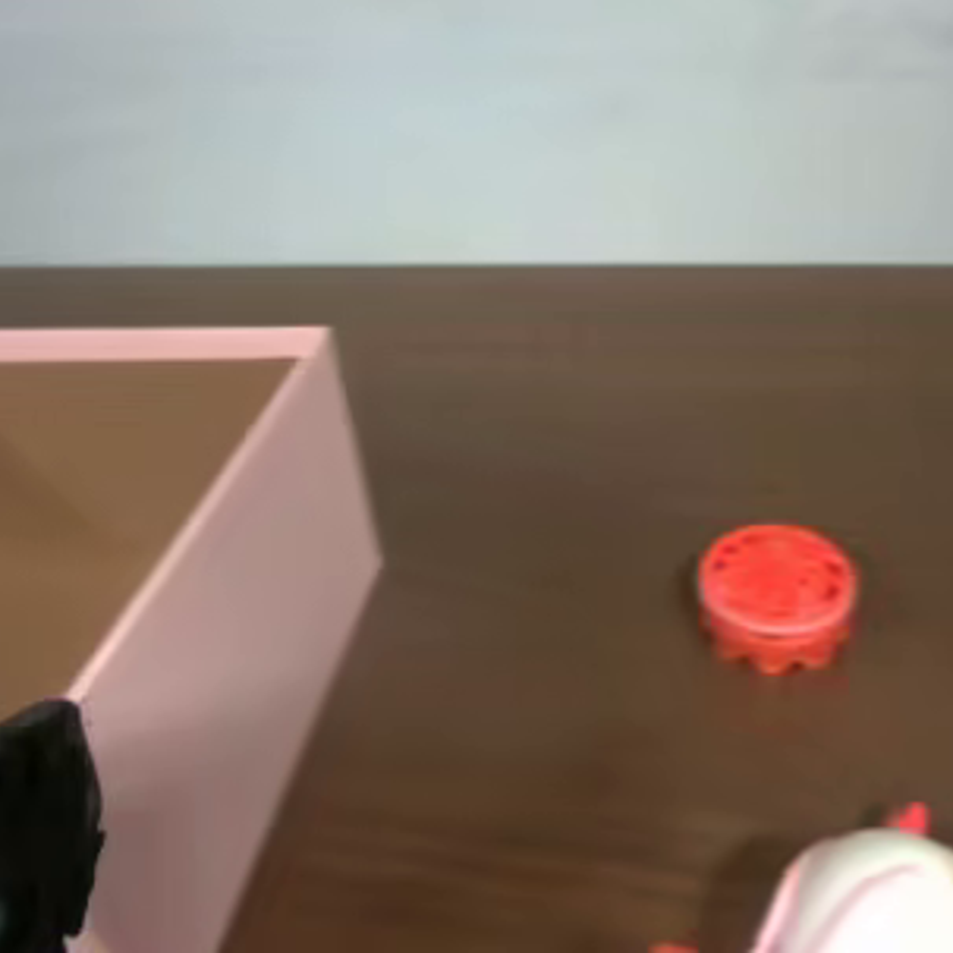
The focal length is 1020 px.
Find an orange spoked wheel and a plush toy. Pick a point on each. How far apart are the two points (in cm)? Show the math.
Orange spoked wheel: pixel (775, 574), depth ≈ 34.7 cm
Plush toy: pixel (882, 891), depth ≈ 21.9 cm
Difference across the image ≈ 4.5 cm
Depth difference = 34.7 − 21.9 = 12.8 cm
Distance = √(difference across the image² + depth difference²) = √(4.5² + 12.8²) = 13.6 cm
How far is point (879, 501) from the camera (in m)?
0.415
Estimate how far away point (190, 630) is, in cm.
24.9
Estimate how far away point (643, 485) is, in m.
0.433
